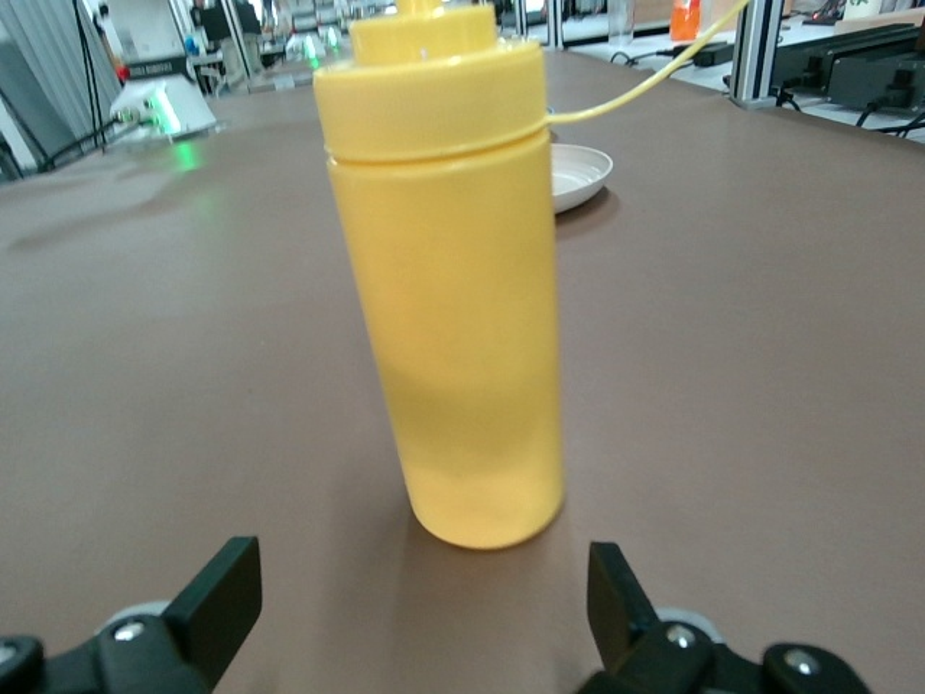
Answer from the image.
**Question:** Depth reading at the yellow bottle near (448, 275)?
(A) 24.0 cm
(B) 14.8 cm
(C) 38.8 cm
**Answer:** (B)

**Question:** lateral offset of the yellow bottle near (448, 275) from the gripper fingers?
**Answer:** right: 0.6 cm

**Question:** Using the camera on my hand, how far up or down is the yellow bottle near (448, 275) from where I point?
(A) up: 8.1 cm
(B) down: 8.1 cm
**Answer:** (A)

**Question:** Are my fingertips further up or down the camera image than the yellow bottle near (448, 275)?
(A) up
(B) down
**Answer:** (B)

